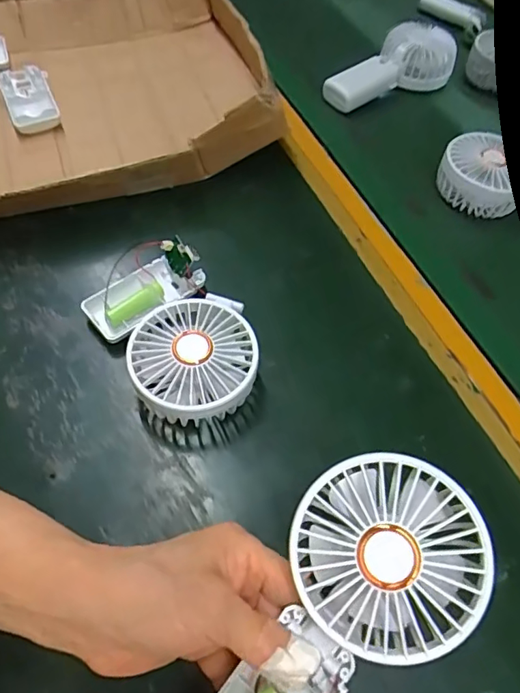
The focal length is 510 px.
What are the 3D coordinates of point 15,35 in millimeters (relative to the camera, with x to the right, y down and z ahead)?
(-286, -364, 594)

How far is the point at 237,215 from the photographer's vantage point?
0.477 m

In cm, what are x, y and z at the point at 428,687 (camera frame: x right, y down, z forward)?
(9.6, 19.4, 28.9)

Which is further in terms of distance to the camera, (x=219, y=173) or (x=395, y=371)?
(x=219, y=173)

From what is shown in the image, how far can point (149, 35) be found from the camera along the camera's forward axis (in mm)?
613

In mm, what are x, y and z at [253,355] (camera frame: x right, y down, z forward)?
(-4, 6, 343)

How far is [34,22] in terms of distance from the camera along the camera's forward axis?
1.943ft

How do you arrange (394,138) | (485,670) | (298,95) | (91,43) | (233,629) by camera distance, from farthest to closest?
(298,95), (394,138), (91,43), (485,670), (233,629)

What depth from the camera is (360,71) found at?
59.5 centimetres

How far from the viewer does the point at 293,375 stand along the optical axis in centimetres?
39.0

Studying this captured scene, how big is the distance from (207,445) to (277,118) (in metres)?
0.299

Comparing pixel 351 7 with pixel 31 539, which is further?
pixel 351 7

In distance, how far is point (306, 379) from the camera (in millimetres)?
389

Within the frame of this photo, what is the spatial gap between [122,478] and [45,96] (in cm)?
41.0

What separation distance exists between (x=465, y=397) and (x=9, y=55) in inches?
23.68

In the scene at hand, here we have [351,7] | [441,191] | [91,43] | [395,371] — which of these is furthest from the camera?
[351,7]

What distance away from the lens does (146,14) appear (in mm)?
602

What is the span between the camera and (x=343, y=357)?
1.307ft

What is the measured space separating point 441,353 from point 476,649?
0.199m

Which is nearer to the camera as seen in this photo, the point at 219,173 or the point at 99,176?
the point at 99,176

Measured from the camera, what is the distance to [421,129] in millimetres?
674

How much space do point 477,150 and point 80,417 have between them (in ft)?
1.427

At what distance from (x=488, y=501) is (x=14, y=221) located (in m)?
0.442
